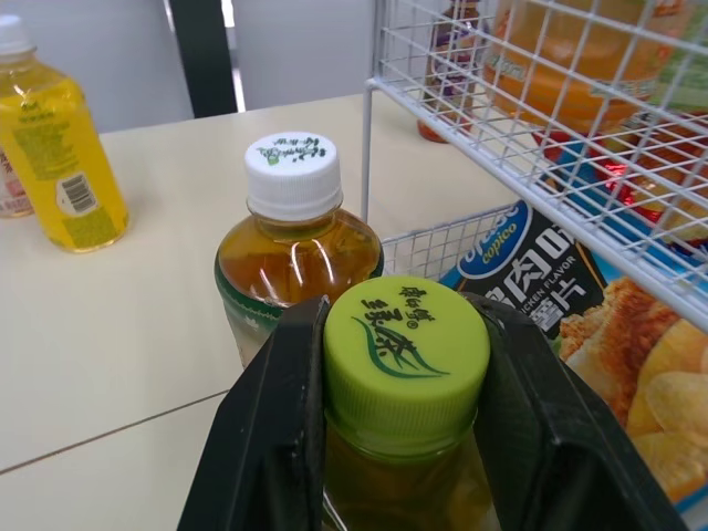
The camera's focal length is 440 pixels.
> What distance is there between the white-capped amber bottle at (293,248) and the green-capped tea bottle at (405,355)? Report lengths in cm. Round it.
8
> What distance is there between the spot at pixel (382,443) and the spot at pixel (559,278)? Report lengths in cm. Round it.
15
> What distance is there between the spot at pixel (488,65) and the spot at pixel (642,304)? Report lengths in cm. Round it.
11
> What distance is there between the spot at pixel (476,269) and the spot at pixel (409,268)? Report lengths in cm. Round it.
7
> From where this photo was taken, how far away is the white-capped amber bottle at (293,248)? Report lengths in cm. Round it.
14
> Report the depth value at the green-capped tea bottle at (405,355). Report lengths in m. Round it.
0.07
